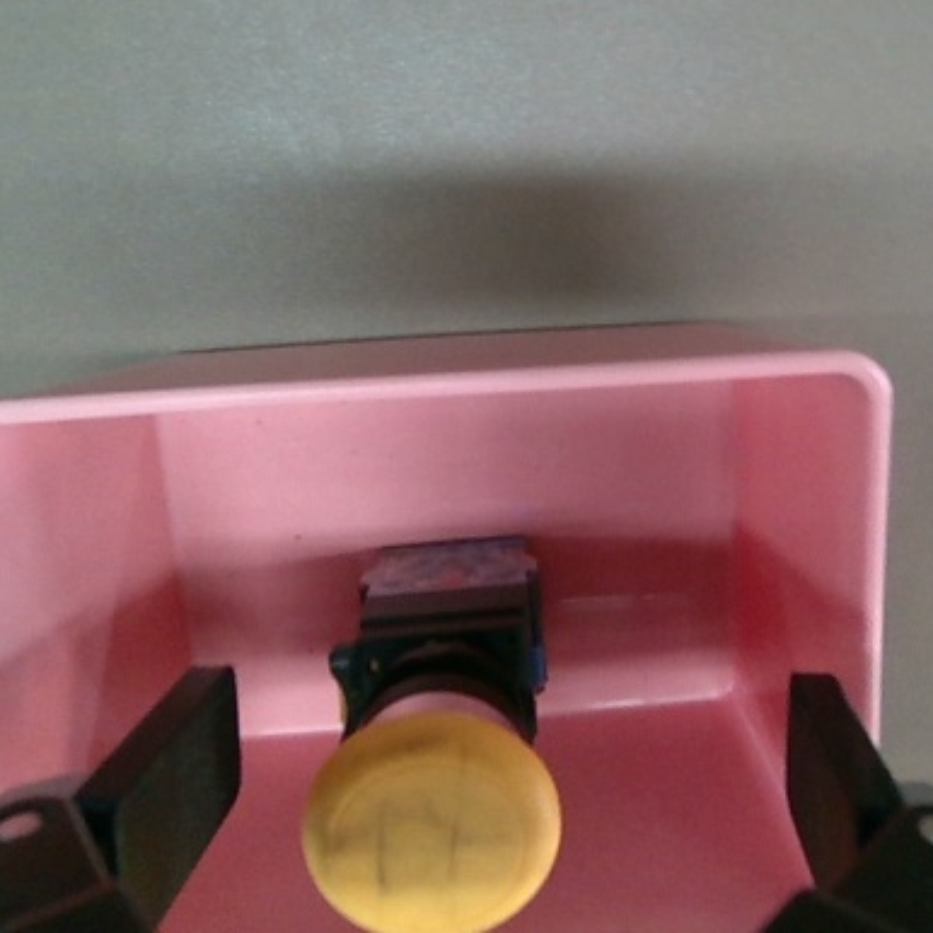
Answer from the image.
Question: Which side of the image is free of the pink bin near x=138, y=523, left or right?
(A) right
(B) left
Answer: (A)

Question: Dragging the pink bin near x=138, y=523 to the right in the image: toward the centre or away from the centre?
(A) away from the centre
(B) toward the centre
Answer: (B)

